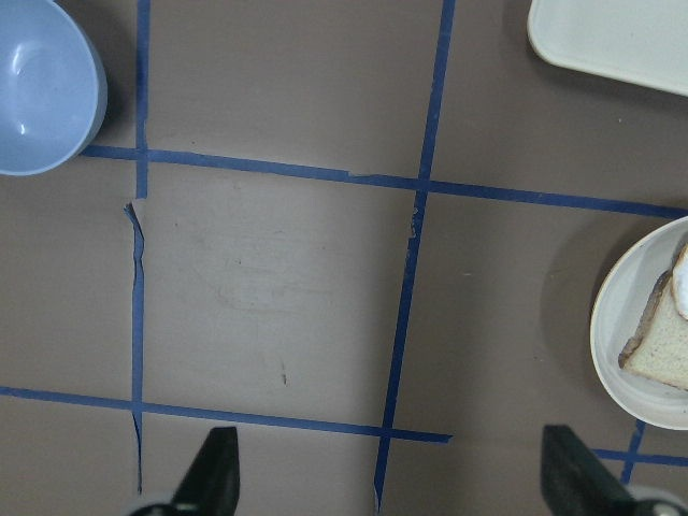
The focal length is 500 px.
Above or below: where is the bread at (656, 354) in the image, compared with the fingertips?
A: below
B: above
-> B
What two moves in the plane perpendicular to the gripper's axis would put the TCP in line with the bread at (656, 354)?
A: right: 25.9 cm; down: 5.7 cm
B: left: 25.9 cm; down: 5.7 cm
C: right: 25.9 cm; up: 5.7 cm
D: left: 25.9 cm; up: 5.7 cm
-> A
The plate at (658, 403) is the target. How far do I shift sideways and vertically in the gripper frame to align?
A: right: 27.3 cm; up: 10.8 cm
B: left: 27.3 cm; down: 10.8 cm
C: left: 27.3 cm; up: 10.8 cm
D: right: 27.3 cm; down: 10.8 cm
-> D
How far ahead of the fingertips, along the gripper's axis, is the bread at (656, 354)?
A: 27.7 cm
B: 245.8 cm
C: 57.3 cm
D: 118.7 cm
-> A
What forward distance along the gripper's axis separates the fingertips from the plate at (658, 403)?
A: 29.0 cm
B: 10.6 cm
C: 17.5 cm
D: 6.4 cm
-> A
